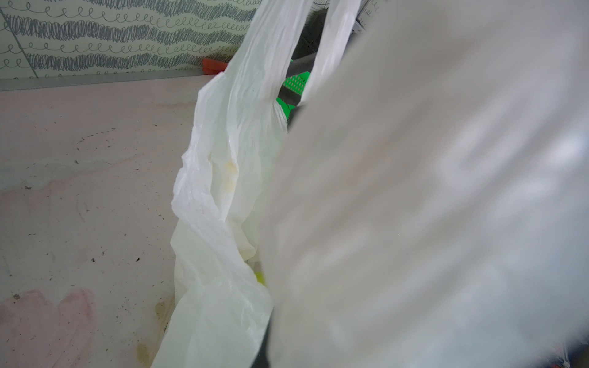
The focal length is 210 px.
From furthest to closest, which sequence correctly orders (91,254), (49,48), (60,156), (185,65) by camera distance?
(185,65)
(49,48)
(60,156)
(91,254)

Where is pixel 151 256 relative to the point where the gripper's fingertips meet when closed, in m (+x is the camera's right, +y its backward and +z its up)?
(-0.205, -0.210, -0.057)

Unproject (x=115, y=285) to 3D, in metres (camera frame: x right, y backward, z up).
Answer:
(-0.231, -0.274, -0.133)

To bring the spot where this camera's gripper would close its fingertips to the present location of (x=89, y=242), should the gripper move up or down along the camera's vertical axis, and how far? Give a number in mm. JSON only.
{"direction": "down", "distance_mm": 31}

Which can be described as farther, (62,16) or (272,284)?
(62,16)

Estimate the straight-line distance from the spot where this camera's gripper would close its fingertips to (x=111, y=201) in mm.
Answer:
346

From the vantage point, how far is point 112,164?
33.3 centimetres

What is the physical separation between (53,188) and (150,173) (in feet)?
0.375

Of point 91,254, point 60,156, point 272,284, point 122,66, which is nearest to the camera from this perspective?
point 272,284

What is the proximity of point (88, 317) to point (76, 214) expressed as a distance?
0.127 meters

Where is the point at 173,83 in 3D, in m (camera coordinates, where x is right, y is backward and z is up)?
(-0.256, -0.454, 0.196)

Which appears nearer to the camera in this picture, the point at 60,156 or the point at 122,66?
the point at 60,156

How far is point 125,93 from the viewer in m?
0.394

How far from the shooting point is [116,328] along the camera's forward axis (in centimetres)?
25.8

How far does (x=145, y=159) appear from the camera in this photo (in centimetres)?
35.9

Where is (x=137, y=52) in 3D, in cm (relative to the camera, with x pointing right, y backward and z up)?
(-30.3, -41.0, 23.5)

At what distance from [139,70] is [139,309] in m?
0.431

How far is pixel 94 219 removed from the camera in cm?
29.4

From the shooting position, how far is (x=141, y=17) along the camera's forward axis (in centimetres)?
36.7

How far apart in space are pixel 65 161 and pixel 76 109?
0.093m

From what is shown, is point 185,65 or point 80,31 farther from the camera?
point 185,65

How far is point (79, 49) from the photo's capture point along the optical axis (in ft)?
1.158

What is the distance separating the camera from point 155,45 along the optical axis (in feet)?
1.381

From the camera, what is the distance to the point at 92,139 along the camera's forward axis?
0.335 m

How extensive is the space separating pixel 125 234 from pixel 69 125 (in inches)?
7.58
